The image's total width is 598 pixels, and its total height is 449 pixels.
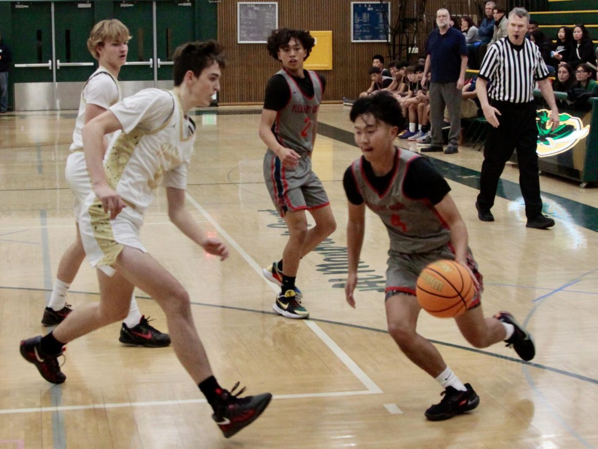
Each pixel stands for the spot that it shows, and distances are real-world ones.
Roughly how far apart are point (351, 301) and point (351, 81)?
19.1 meters

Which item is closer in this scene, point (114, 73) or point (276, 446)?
point (276, 446)

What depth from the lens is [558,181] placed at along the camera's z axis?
10.6 meters

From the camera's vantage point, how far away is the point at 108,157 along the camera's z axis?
371 centimetres

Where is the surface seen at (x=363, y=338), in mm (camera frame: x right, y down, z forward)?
(366, 649, 4996)

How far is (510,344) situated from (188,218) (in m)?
1.74

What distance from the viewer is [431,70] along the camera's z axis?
42.0 feet

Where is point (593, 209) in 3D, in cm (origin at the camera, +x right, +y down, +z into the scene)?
(298, -15, 887)

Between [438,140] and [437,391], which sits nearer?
[437,391]

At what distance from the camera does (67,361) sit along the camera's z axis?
4643mm

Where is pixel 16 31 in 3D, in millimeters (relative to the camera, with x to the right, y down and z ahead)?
(-6739, -4596, 20963)

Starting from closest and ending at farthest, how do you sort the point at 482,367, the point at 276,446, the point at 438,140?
the point at 276,446 → the point at 482,367 → the point at 438,140

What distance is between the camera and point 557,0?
722 inches

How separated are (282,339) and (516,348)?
1.33 metres

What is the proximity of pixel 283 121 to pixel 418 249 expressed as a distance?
1.76 m

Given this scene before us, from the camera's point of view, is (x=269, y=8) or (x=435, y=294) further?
(x=269, y=8)

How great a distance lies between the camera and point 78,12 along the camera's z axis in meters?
21.1

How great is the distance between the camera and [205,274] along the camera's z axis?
6.43 metres

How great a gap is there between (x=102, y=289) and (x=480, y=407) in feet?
5.87

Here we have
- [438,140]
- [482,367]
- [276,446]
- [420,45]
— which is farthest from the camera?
[420,45]

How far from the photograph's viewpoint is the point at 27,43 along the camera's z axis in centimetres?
2104

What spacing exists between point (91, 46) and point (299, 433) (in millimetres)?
2444

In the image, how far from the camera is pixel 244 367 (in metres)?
4.55
